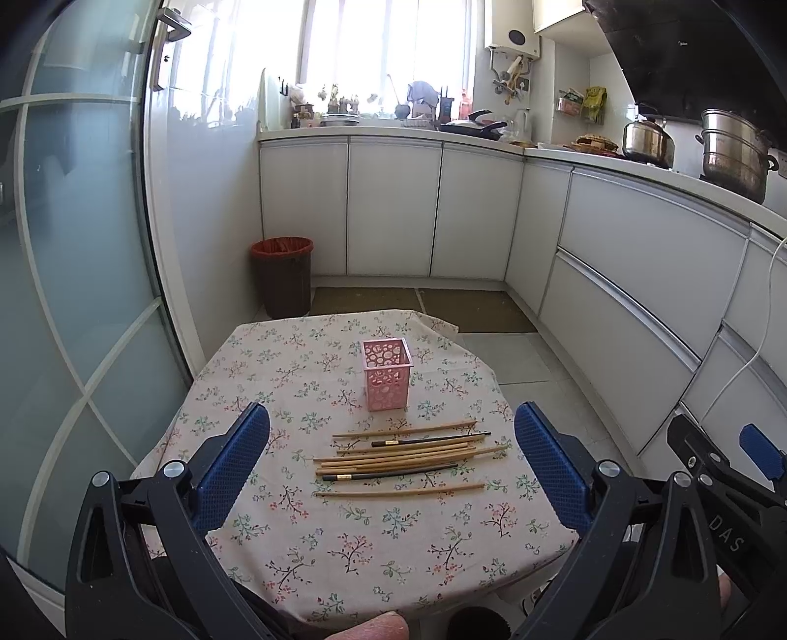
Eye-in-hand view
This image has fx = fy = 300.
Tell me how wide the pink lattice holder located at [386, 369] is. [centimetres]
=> 7.1 cm
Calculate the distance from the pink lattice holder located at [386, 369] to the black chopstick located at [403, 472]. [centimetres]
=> 15.9 cm
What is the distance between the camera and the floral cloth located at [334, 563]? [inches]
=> 10.9 in
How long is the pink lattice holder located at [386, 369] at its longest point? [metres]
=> 0.122 m
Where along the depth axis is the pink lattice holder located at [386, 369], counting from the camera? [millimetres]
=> 464 mm
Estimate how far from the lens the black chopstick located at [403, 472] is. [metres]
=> 0.405 m
